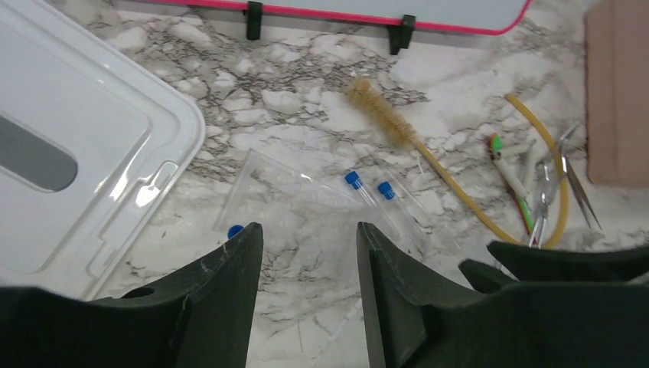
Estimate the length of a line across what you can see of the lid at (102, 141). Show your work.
Physical size ≈ 19.8 cm
Edge pixels: (102, 41), (102, 283)
Apparent size = 283 − 41 = 242 px
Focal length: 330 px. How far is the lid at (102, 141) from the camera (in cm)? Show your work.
Depth = focal length × physical size ÷ apparent size = 330 × 19.8 ÷ 242 = 27.0 cm
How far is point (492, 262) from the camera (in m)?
0.38
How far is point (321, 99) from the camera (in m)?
0.34
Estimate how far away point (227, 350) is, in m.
0.09
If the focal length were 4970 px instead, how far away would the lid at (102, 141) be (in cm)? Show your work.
Depth = focal length × physical size ÷ apparent size = 4970 × 19.8 ÷ 242 = 406.6 cm
